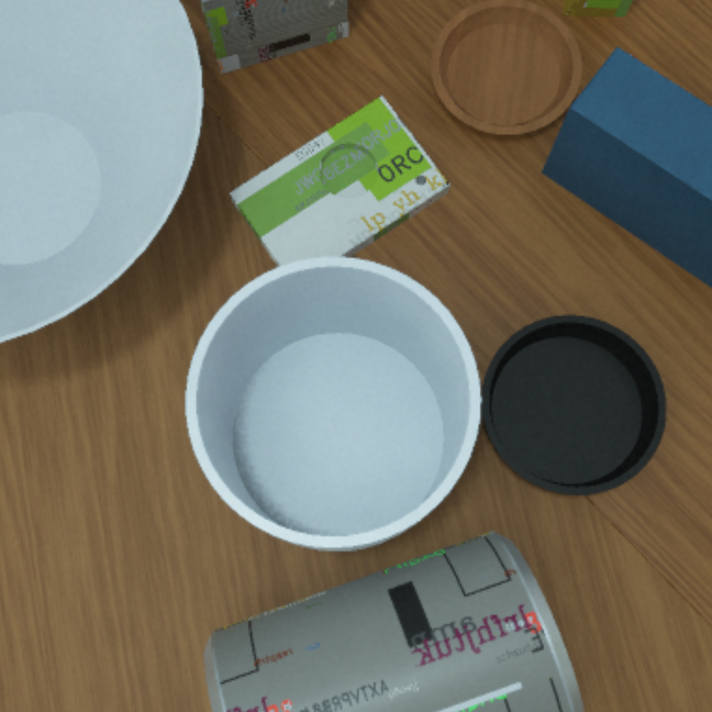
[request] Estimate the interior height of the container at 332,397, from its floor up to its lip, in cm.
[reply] 8.3cm.
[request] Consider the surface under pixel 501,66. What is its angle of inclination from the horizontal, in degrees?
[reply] 0°.
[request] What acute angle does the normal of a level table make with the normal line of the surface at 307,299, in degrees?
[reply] 89°.
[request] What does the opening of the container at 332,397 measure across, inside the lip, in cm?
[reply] 8.6cm.
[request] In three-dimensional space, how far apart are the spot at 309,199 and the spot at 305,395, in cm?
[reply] 8.0cm.
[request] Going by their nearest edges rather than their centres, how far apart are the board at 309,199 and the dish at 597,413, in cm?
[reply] 6.6cm.
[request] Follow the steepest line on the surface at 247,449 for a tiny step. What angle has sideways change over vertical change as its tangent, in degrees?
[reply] 90°.
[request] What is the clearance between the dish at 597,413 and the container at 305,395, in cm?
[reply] 1.0cm.
